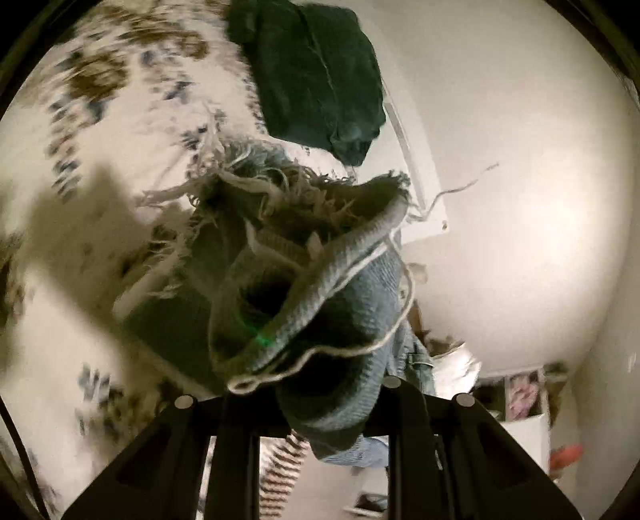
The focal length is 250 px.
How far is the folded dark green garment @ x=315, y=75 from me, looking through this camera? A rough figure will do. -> 60 centimetres.
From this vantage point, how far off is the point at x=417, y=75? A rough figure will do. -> 87 centimetres.
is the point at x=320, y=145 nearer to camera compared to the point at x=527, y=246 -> Yes.
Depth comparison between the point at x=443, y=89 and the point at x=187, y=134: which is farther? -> The point at x=443, y=89.
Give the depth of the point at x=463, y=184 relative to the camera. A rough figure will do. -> 115 centimetres.
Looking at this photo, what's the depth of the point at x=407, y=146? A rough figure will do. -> 110 centimetres.
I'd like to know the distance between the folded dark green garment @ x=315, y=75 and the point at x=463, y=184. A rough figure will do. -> 98 centimetres.
